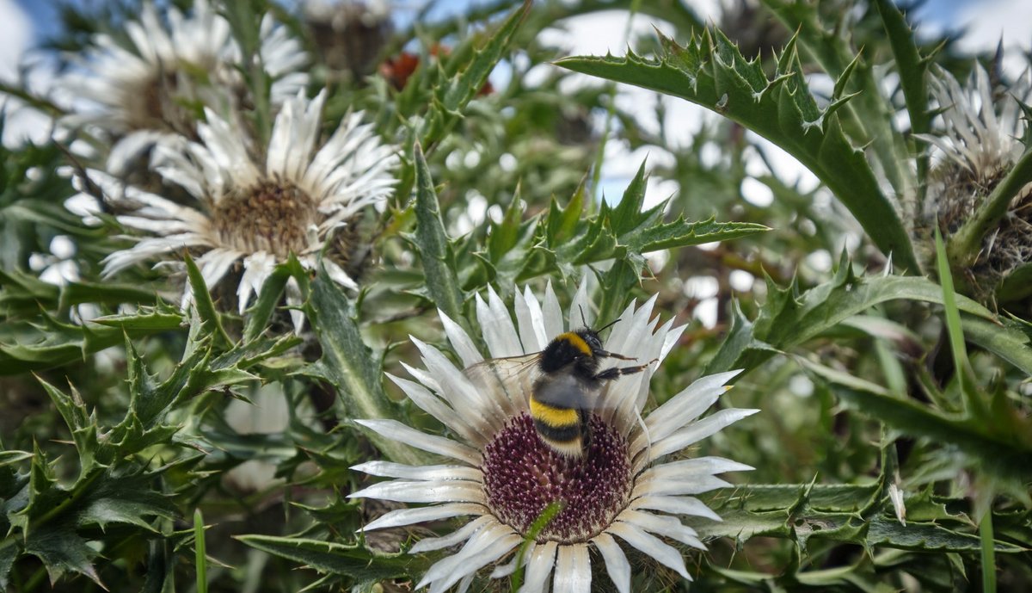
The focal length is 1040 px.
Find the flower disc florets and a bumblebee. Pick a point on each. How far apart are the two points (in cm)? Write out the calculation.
Flower disc florets: pixel (556, 480), depth ≈ 17.1 cm
Bumblebee: pixel (558, 386), depth ≈ 16.7 cm
Offset across the image ≈ 1.6 cm
Depth offset = 17.1 − 16.7 = 0.4 cm
Straight-line distance = √(offset across the image² + depth offset²) = √(1.6² + 0.4²) = 1.6 cm
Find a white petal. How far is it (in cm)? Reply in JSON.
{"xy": [424, 491], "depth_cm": 16.6}
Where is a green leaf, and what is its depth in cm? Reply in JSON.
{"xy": [767, 118], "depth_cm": 18.2}
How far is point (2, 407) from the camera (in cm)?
26.2
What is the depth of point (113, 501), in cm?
17.6
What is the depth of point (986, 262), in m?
0.185
